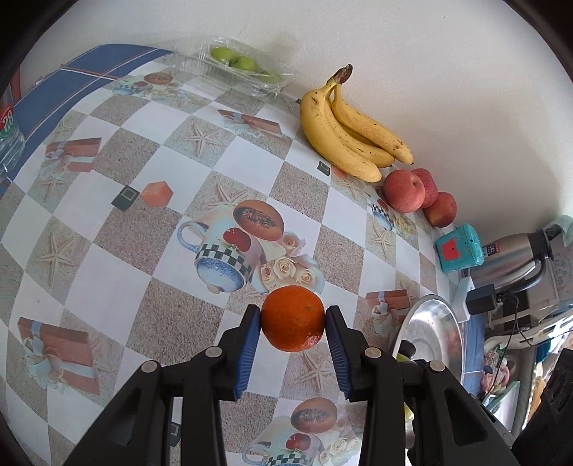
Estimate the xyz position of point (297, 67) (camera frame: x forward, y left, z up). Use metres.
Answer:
(0.289, -0.013, 0.330)

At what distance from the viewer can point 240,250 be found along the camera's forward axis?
0.194 metres

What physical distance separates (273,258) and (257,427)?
0.157m

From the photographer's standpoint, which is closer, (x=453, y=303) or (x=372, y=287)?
(x=372, y=287)

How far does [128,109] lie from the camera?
6.80 inches

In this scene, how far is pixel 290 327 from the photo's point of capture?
0.110 metres

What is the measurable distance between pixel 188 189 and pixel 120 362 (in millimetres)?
165

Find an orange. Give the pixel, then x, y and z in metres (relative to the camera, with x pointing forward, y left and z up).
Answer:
[293, 318], at (0.111, -0.001, -0.034)

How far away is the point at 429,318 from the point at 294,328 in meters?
0.288

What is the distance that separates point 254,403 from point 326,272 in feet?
0.486

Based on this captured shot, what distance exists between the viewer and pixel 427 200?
35.7 centimetres

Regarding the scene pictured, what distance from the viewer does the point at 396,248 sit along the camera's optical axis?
303mm

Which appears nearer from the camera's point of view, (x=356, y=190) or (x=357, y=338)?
(x=357, y=338)

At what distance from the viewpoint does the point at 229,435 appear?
0.129 metres

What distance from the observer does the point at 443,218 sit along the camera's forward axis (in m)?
0.373

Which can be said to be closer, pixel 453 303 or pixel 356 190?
pixel 356 190

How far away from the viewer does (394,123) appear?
0.337 meters

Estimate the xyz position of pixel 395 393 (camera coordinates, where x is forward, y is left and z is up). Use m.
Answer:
(0.053, -0.033, -0.044)
